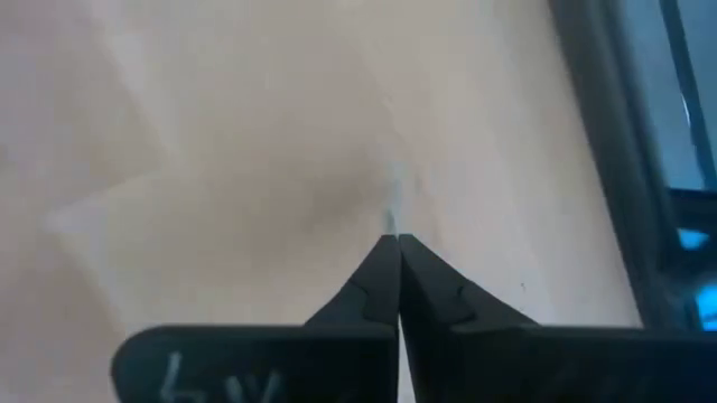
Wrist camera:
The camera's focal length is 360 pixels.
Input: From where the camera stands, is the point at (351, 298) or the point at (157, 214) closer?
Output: The point at (351, 298)
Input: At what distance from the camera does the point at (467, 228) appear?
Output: 188 millimetres
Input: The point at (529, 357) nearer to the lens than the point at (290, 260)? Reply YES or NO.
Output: YES
